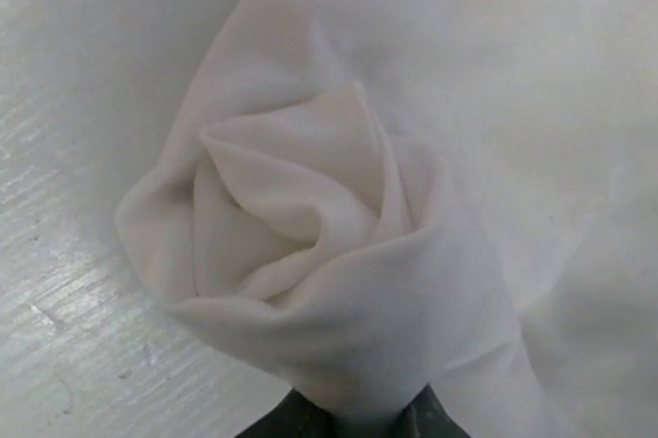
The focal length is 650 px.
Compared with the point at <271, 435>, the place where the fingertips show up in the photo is higher.
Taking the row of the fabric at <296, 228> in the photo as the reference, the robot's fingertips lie below it.
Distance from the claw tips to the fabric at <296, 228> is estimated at 1.5 in.
